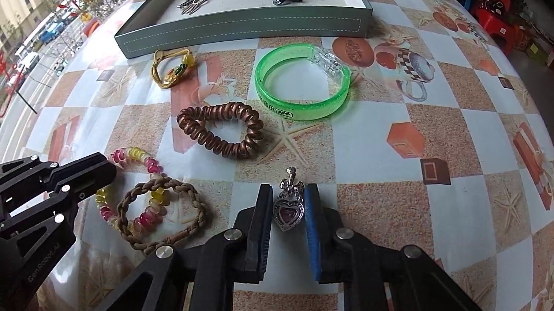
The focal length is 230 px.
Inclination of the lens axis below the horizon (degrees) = 63
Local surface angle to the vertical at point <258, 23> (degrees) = 2
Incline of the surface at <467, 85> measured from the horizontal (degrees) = 0
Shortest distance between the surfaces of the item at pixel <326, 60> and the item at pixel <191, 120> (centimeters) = 1.1
